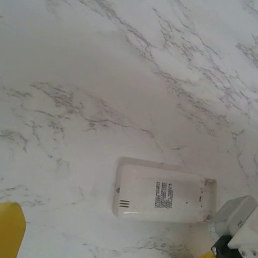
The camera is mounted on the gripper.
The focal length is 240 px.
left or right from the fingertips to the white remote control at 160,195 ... right
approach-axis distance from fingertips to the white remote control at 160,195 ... 0.11 metres
